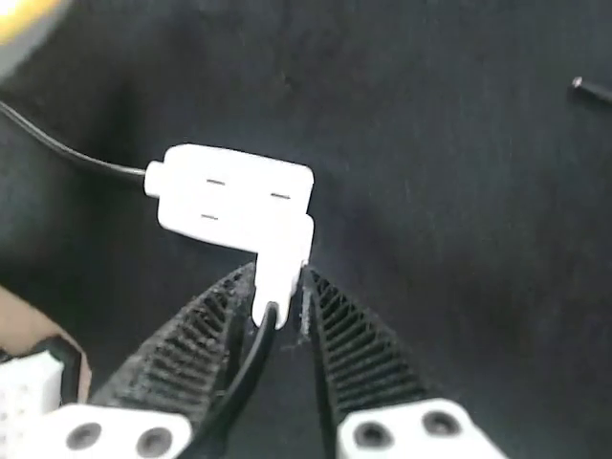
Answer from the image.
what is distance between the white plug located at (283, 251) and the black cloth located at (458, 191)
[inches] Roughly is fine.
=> About 3 inches, straight-line.
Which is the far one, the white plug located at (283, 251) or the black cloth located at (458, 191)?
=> The black cloth, by depth.
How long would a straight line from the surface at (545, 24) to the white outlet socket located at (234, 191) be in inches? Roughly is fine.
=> Around 4 inches.
